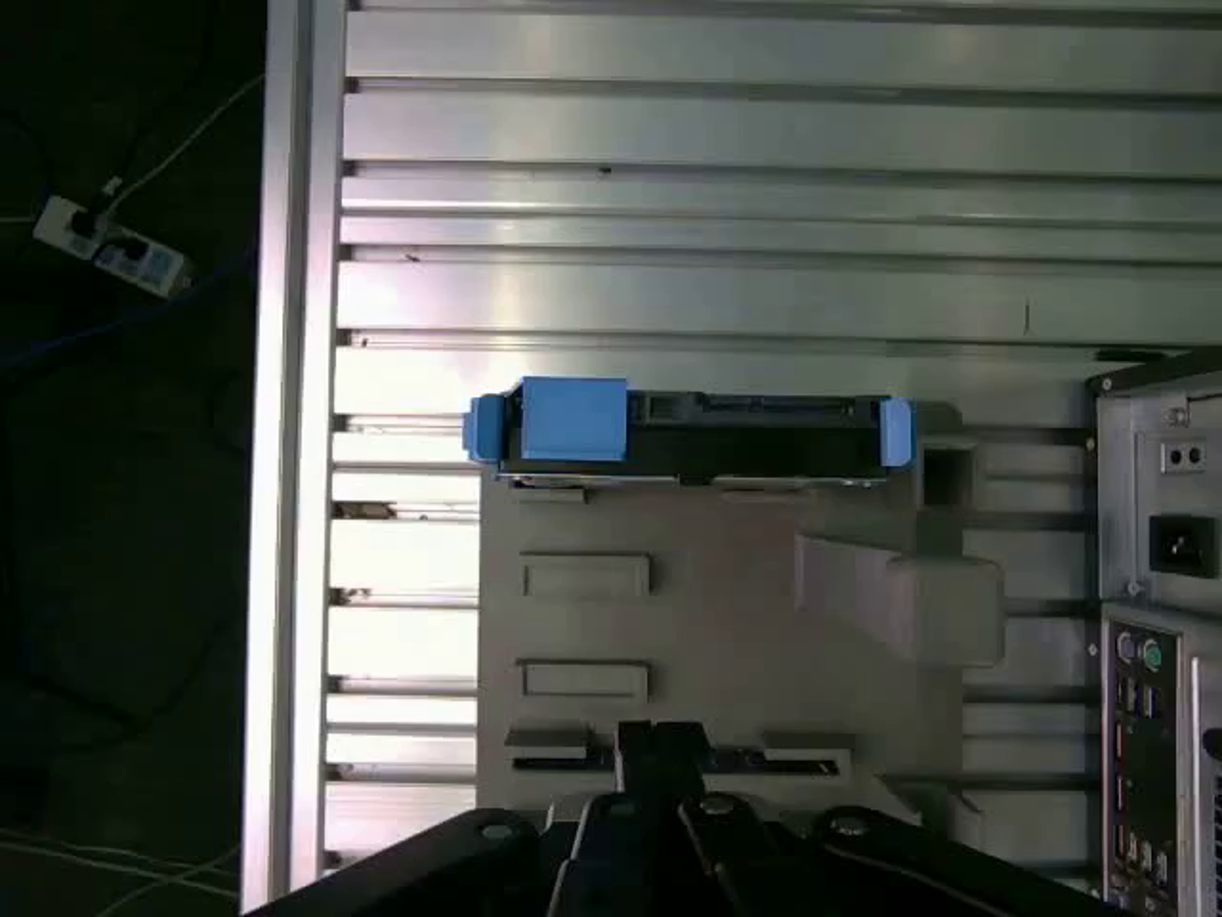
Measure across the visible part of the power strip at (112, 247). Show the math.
True size ≈ 25.0 cm
Endpoints: (41, 214), (189, 284)
Size in the image = √((189 − 41)² + (284 − 214)²) = 164 px
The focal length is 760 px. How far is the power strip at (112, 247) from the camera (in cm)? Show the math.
Depth = focal length × true size ÷ size in the image = 760 × 25.0 ÷ 164 = 115.9 cm
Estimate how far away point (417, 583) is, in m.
0.35
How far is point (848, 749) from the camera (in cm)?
33.7
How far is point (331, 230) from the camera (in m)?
0.35
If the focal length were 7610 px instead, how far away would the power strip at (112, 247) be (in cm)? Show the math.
Depth = focal length × true size ÷ size in the image = 7610 × 25.0 ÷ 164 = 1160.1 cm
